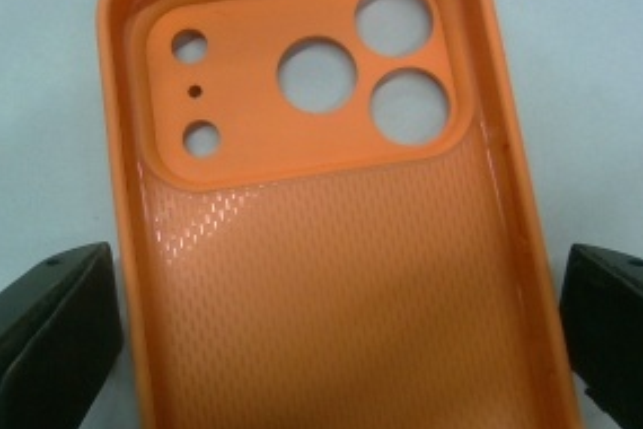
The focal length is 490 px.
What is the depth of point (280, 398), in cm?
9.5
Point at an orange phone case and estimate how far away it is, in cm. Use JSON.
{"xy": [341, 303], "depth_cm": 9.7}
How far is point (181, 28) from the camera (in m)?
0.103
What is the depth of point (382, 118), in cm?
10.5
